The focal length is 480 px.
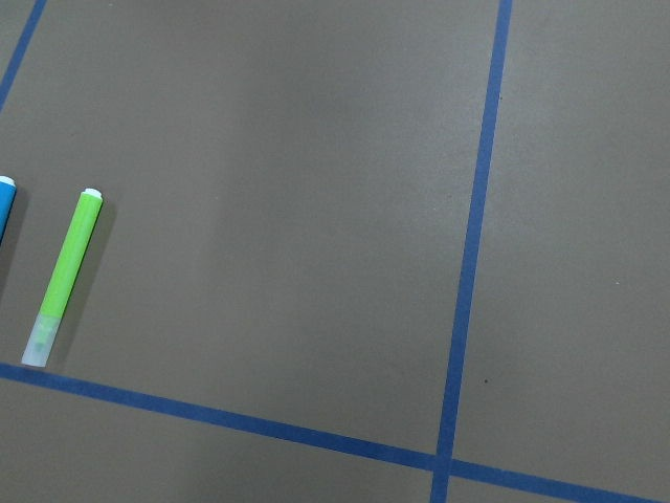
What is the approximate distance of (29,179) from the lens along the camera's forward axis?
0.383 m

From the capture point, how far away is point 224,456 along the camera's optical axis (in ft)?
1.049

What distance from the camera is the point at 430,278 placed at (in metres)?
0.344

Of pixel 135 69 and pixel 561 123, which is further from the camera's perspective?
pixel 135 69

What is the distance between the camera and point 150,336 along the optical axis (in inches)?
13.53

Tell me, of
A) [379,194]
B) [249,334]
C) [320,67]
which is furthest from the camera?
[320,67]

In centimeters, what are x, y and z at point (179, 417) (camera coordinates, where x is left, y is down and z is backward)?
(10.6, 11.4, -32.8)

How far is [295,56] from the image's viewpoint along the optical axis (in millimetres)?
400

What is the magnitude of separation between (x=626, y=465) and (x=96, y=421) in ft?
1.146

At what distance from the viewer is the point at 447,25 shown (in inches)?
15.71

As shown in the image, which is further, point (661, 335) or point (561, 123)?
point (561, 123)

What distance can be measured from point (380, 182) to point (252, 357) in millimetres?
158

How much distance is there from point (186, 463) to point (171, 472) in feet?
0.038

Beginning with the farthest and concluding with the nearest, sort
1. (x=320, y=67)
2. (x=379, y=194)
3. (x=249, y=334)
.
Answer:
(x=320, y=67) > (x=379, y=194) > (x=249, y=334)

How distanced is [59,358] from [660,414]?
16.11 inches

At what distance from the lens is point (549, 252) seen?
0.344 metres

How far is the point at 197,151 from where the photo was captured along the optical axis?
0.381 m

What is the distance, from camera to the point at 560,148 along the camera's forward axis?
364mm

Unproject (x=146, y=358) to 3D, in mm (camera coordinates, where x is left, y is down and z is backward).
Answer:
(133, 77, -340)

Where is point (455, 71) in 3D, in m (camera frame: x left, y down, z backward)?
(-0.097, -0.143, -0.387)

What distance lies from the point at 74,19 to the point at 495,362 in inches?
17.63

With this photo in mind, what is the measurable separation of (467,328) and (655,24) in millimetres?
296

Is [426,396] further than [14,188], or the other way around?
[14,188]
